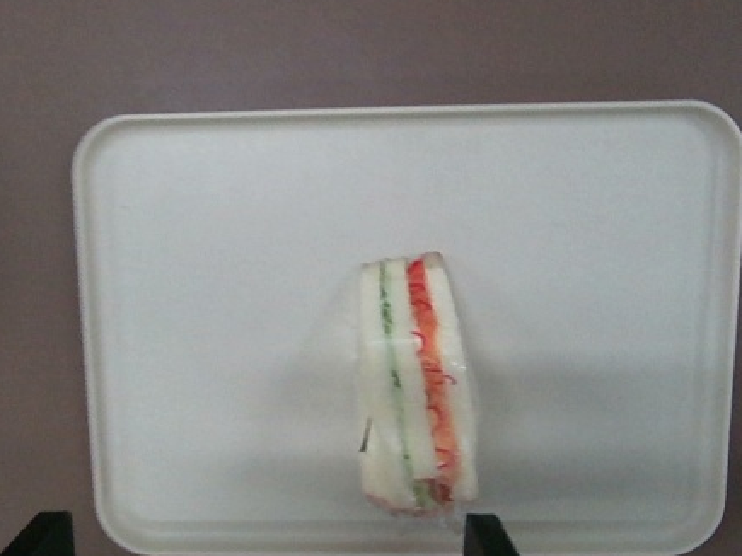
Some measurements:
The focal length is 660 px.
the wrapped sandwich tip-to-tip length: 139 millimeters
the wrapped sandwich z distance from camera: 340 millimeters
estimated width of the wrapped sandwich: 58 millimeters
